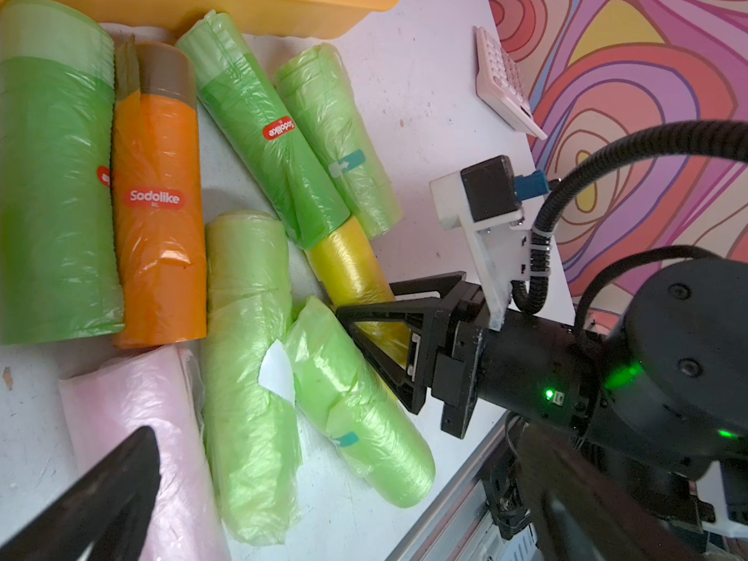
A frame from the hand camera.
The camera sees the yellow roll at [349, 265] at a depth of 26 centimetres.
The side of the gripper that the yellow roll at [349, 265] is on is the right.
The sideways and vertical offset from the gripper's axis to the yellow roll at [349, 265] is 1 centimetre to the right and 4 centimetres down.
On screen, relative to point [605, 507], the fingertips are higher.
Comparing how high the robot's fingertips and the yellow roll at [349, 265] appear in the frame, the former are lower.
